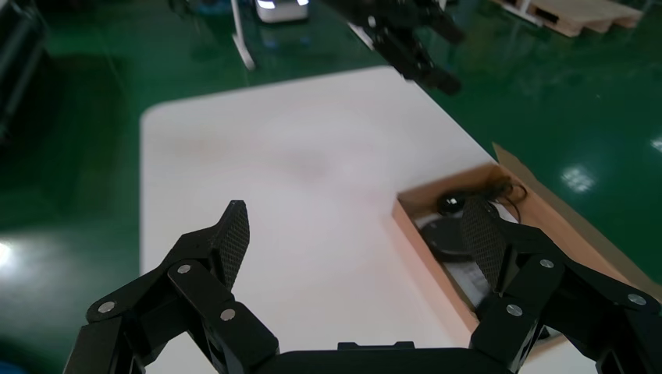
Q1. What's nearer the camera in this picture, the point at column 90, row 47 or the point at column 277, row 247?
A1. That's the point at column 277, row 247.

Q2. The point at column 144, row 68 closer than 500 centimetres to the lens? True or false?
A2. true

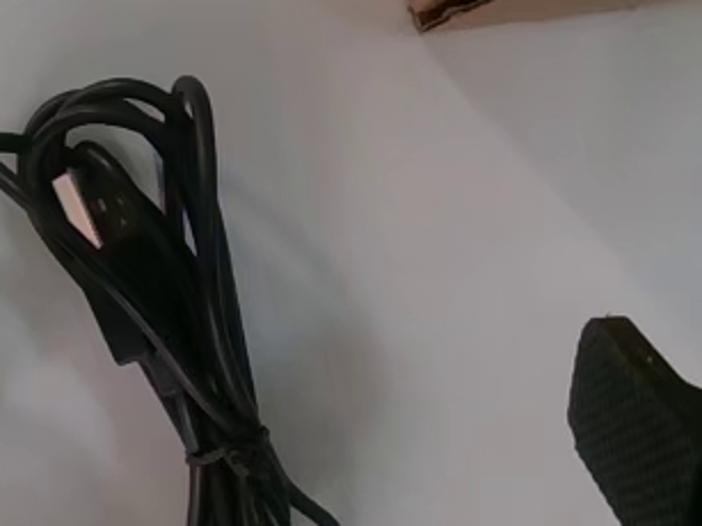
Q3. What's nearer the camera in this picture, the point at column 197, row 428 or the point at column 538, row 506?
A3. That's the point at column 197, row 428.

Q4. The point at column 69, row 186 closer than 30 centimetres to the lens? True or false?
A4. true

